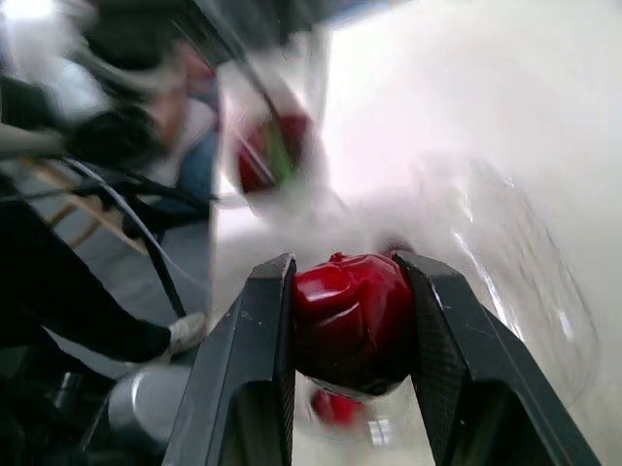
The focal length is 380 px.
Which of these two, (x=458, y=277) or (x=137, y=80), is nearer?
(x=458, y=277)

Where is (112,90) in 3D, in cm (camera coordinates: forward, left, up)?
(27.3, 14.3, 10.3)

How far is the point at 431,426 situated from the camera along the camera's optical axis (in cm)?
7.1

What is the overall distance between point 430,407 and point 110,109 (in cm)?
29.6

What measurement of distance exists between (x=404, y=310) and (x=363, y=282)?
0.034 feet

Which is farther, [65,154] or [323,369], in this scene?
[65,154]

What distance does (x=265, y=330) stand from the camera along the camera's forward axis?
65 millimetres

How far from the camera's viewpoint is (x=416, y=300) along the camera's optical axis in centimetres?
7.9

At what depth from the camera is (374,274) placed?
0.261ft

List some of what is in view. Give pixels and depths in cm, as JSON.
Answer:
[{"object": "dark red cherry", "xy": [350, 319], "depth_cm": 7.5}]

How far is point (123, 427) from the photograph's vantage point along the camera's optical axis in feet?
1.156

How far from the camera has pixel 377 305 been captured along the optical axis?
0.076 metres

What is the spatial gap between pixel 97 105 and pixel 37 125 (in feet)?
0.146

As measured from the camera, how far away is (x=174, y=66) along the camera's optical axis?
0.932 feet

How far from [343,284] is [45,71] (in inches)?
11.73

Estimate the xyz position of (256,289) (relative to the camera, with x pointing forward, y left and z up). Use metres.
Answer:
(0.075, 0.011, -0.011)

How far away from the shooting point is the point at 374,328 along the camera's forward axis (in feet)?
0.246
